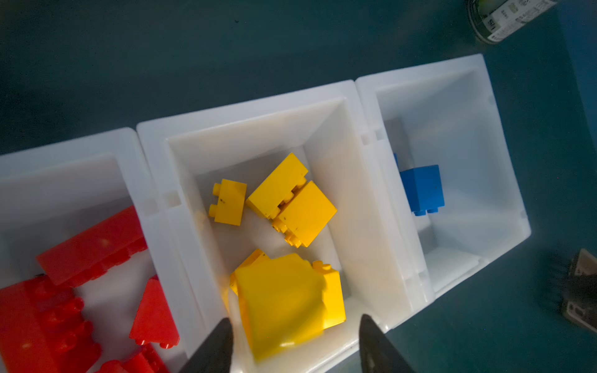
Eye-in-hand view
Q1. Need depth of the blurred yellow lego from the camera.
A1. Roughly 4.9 inches

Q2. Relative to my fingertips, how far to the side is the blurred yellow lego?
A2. Left: 0.3 inches

